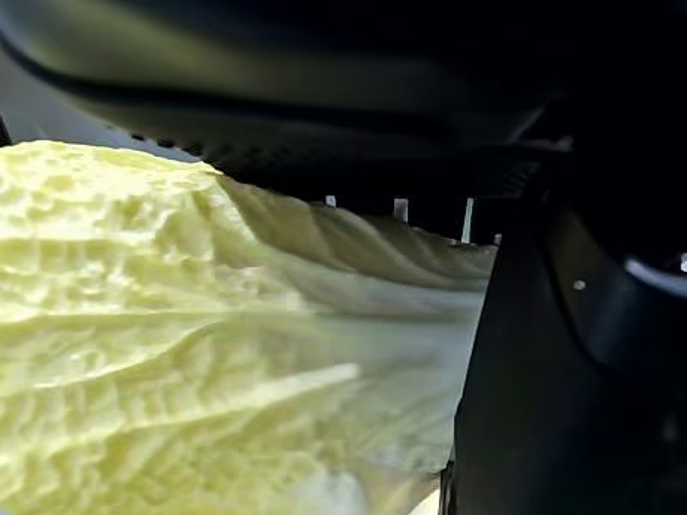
- pixel (335, 200) range from camera: 8.5cm
- pixel (335, 200) / pixel (583, 291) distance: 4.7cm
- pixel (583, 291)/pixel (171, 475) closer to camera: Pixel (583, 291)
- distance from camera to pixel (15, 462): 11.2cm
- measured depth of pixel (173, 417): 10.6cm
